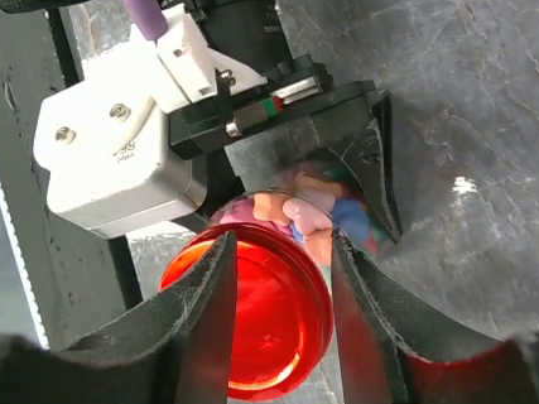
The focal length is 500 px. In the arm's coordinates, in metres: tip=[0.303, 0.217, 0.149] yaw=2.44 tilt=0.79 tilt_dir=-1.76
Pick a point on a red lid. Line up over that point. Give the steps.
Red lid: pixel (283, 325)
Going straight down, the gripper lands at: (372, 191)
Offset right in the image ≈ -0.005 m
Offset up in the image ≈ -0.029 m
Image right, in the arm's axes = (cos(yaw), sin(yaw)) = (cos(2.44), sin(2.44)) = (-0.764, 0.645)
Image up, in the arm's axes = (-sin(yaw), cos(yaw)) = (-0.645, -0.764)
Move = offset right · image right + offset up · image up = -0.005 · (-0.764, 0.645) + (-0.029) · (-0.645, -0.764) = (0.023, 0.019) m
Goal = tip + move = (0.303, 0.217) + (0.023, 0.019) = (0.326, 0.236) m
Distance to move = √(0.023² + 0.019²) = 0.030 m
Already lined up (within 0.02 m)? 0.030 ≥ 0.02, so no
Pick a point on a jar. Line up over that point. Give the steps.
Jar: pixel (263, 370)
Going straight down, the gripper lands at: (372, 191)
Offset right in the image ≈ -0.012 m
Offset up in the image ≈ -0.048 m
Image right, in the arm's axes = (cos(yaw), sin(yaw)) = (cos(2.44), sin(2.44)) = (-0.764, 0.645)
Image up, in the arm's axes = (-sin(yaw), cos(yaw)) = (-0.645, -0.764)
Move = offset right · image right + offset up · image up = -0.012 · (-0.764, 0.645) + (-0.048) · (-0.645, -0.764) = (0.040, 0.029) m
Goal = tip + move = (0.303, 0.217) + (0.040, 0.029) = (0.343, 0.246) m
Distance to move = √(0.040² + 0.029²) = 0.049 m
Already lined up (within 0.02 m)? 0.049 ≥ 0.02, so no
